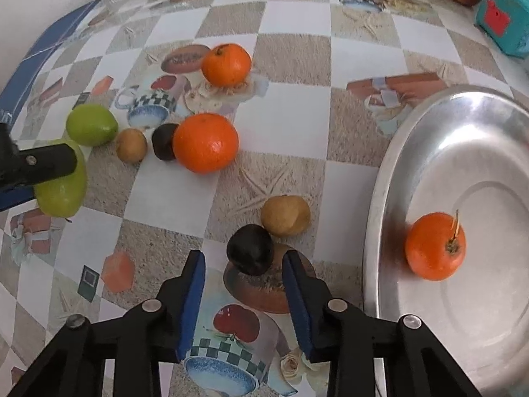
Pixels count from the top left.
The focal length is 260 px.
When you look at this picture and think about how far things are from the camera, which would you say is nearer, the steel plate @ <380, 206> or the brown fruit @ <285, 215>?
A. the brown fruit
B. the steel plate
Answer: B. the steel plate
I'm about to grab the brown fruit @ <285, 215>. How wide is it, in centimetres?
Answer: 2.7 centimetres
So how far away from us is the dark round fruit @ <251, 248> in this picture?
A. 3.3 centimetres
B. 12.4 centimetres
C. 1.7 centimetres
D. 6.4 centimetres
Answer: B. 12.4 centimetres
